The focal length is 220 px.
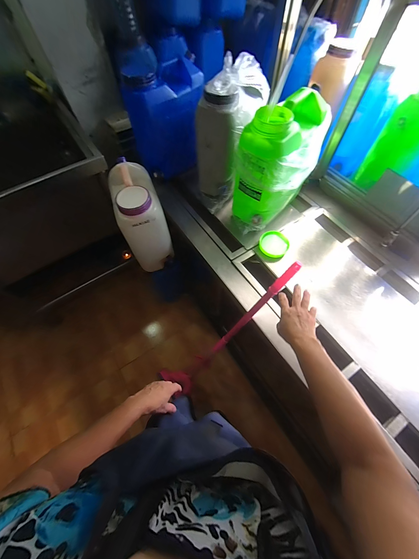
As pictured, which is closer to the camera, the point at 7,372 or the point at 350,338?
the point at 350,338

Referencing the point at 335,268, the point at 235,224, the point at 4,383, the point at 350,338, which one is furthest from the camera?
the point at 4,383

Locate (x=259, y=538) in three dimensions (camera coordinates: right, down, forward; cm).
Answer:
(4.1, 21.1, 18.1)

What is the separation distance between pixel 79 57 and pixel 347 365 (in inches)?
65.92

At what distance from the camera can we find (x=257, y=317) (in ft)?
2.580

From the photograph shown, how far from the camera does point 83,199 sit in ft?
3.851

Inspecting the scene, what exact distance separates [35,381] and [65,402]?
280 millimetres

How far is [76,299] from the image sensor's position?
152.9cm

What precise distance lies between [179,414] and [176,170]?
1.129 metres

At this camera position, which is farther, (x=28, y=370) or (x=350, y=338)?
(x=28, y=370)

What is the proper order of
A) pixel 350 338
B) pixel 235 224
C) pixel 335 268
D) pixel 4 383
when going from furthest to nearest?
pixel 4 383
pixel 235 224
pixel 335 268
pixel 350 338

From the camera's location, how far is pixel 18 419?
4.168 ft

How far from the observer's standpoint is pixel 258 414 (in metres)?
1.302

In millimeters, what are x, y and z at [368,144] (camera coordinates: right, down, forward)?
(721, -612, 1010)

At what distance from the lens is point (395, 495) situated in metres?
0.230

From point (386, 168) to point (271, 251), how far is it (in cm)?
60.3

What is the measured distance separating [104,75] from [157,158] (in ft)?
1.660

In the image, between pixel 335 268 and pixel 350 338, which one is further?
pixel 335 268

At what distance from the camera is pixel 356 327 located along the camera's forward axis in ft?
2.638

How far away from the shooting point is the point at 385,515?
0.222 meters

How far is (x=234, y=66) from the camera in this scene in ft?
2.570

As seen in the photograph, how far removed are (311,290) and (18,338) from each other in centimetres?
187.4

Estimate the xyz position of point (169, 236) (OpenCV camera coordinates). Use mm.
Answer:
(-179, -190, 989)
